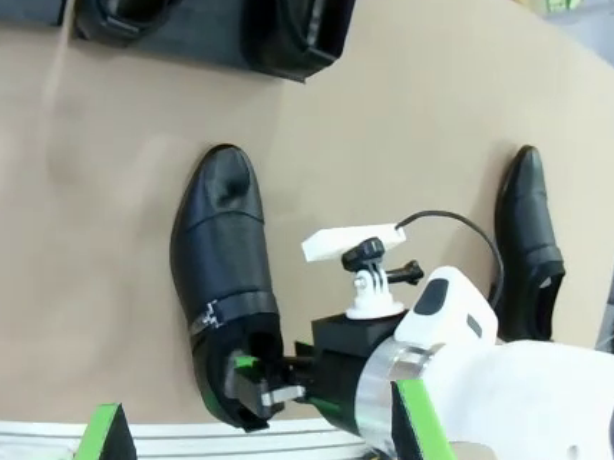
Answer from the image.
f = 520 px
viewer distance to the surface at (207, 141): 20 inches.
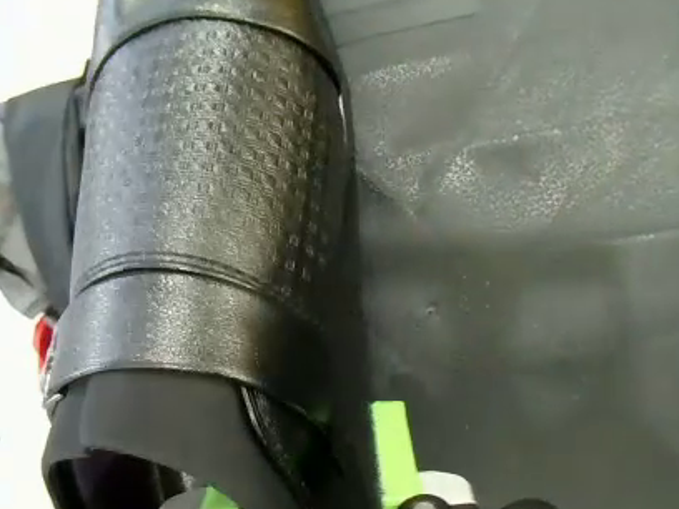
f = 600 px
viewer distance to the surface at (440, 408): 8 inches.
